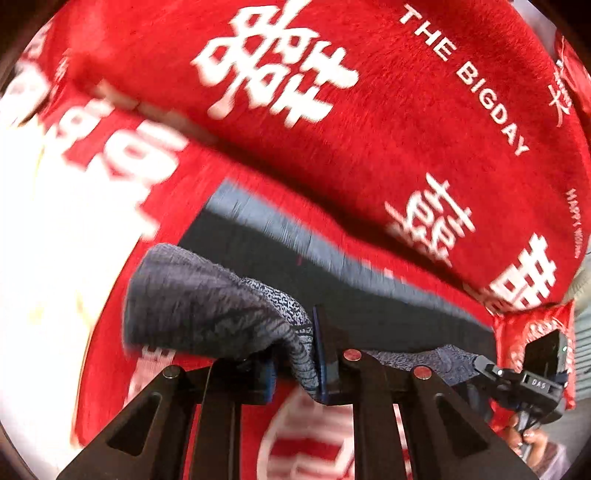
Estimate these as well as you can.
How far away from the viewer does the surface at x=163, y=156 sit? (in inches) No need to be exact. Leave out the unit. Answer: 10
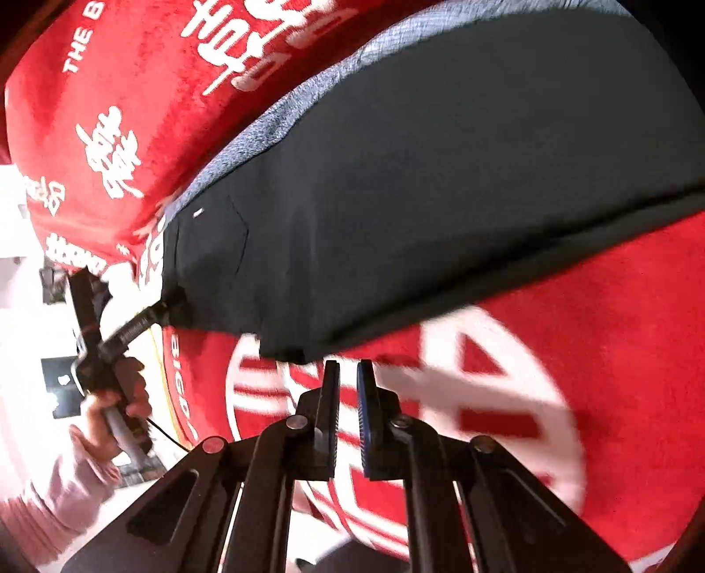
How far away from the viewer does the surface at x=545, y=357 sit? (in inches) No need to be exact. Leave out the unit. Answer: 3
